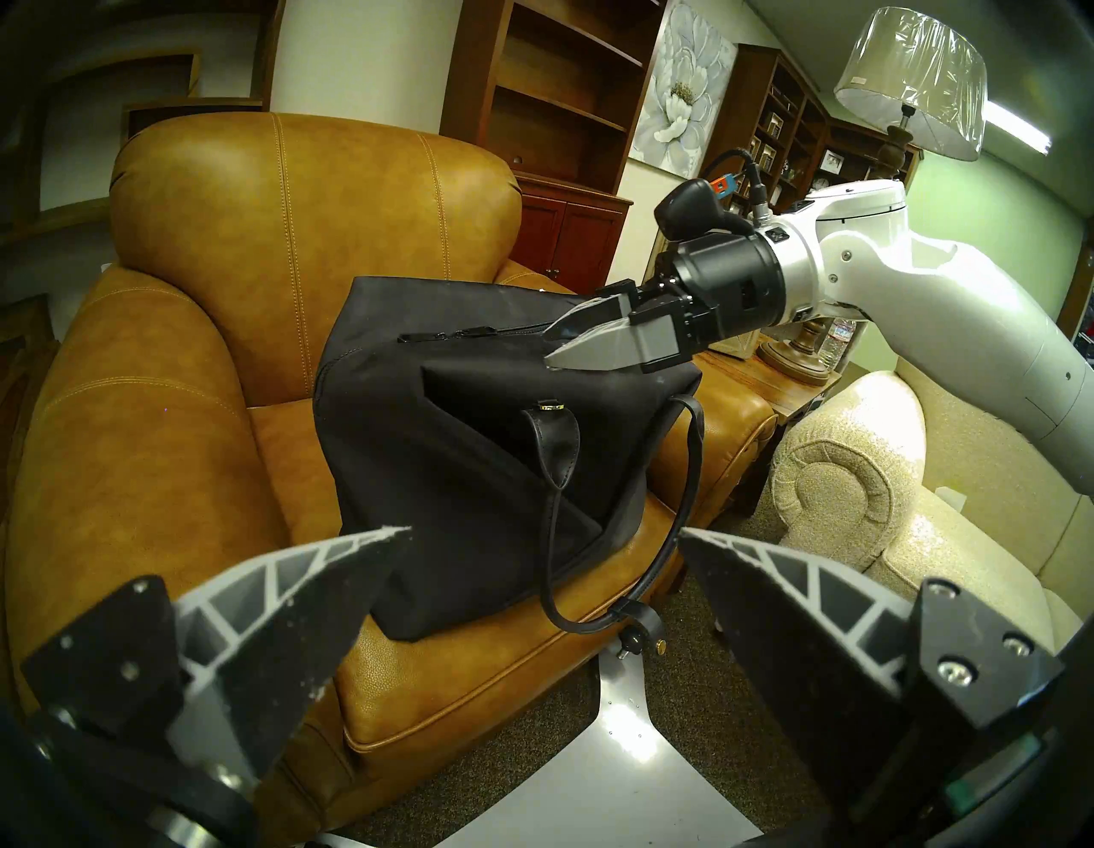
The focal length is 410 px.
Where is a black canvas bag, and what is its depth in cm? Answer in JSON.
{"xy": [427, 410], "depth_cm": 28.0}
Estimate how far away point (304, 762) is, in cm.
27.1
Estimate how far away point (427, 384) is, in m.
0.277
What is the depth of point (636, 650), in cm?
82.0
